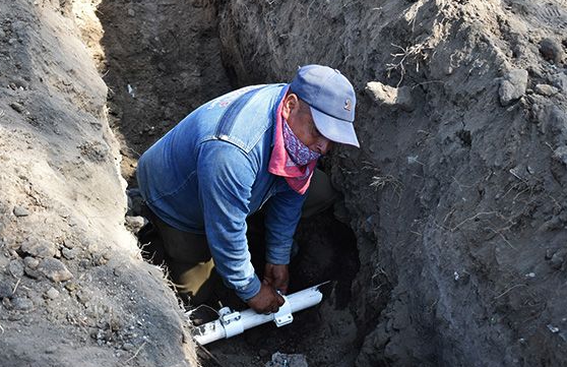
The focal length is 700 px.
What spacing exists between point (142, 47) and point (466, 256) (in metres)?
3.79

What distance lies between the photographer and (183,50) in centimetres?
633

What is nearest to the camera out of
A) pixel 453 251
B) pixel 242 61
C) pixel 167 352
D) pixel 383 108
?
pixel 167 352

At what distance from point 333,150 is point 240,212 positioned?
3.58 ft

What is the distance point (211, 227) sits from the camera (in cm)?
383

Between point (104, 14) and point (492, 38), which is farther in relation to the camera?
point (104, 14)

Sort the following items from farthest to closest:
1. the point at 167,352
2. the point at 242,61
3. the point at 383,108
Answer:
1. the point at 242,61
2. the point at 383,108
3. the point at 167,352

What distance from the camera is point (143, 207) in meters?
4.82

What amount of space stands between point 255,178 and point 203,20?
9.94 ft

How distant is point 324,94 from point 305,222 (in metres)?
1.67

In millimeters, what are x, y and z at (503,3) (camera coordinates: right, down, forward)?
(1341, -1097, 4286)

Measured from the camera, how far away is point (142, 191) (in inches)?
180

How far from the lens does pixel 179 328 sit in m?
3.20

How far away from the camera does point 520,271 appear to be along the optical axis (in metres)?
3.29

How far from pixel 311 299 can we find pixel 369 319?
0.47m

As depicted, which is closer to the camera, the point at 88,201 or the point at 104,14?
the point at 88,201

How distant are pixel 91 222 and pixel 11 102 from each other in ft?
2.83

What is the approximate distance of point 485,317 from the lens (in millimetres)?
3380

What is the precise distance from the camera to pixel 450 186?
3.78 m

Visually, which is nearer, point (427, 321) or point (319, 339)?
point (427, 321)

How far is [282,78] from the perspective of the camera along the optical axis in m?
5.12

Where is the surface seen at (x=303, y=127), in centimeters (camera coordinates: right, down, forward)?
(10, -29, 362)

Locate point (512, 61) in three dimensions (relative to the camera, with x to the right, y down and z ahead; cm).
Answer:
(126, -67, 386)
